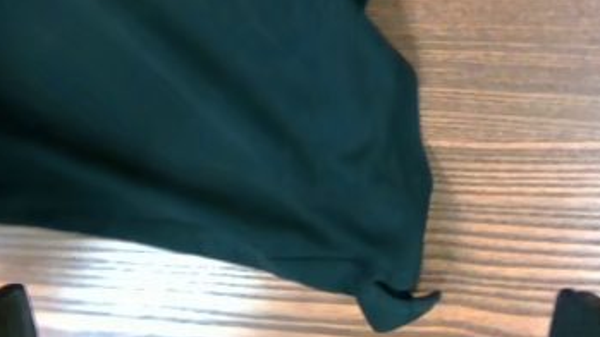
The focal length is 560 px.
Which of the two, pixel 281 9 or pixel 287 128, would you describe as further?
pixel 287 128

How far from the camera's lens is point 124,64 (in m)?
0.32

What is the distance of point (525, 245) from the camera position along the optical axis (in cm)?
31.3

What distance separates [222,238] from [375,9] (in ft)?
0.53

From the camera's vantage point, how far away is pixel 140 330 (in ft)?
1.30

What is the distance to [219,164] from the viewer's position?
0.33 m

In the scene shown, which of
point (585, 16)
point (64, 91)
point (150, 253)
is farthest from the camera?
point (150, 253)

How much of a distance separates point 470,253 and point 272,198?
0.382ft

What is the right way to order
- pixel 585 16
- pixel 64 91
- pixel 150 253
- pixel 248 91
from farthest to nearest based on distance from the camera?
pixel 150 253 → pixel 64 91 → pixel 248 91 → pixel 585 16

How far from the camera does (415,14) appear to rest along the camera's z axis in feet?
0.91

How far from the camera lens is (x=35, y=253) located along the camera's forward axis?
39.2cm

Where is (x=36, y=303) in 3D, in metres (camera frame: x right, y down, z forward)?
(-0.188, 0.095, 0.409)

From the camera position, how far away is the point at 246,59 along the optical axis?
299 millimetres

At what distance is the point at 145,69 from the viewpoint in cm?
31.6

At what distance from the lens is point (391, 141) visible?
0.29m

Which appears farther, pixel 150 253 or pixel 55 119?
pixel 150 253

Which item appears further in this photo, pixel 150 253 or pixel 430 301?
pixel 150 253

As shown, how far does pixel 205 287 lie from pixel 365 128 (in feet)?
0.53

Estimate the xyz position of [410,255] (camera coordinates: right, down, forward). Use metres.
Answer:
(0.060, 0.046, 0.308)

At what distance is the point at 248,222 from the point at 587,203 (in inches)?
7.34

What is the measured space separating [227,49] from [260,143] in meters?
0.06

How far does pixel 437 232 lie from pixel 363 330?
0.08 metres

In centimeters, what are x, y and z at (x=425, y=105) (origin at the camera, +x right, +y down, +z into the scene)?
(6.7, -3.4, 29.4)
